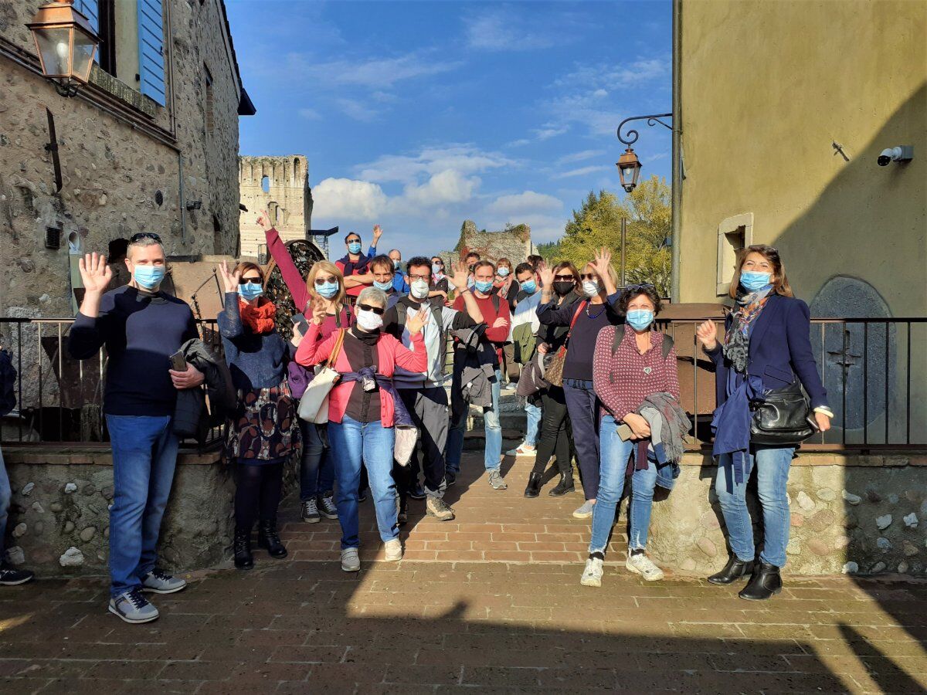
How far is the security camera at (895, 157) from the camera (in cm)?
566.8
